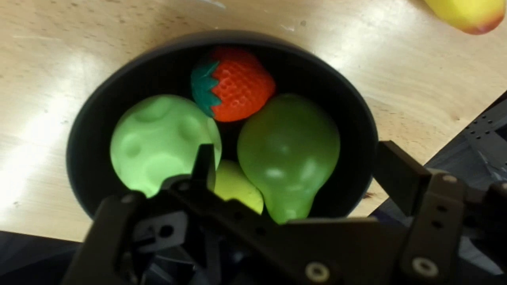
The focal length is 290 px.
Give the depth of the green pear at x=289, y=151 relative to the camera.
Approx. 16.3 centimetres.
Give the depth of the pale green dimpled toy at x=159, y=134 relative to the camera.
Approx. 15.0 centimetres.
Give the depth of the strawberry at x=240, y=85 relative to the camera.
Approx. 15.1 centimetres.
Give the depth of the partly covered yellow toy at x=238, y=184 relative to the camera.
Approx. 18.4 centimetres.
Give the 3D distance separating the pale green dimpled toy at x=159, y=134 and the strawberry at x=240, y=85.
Approx. 4.9 centimetres.
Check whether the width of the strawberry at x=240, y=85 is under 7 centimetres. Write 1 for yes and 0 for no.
1
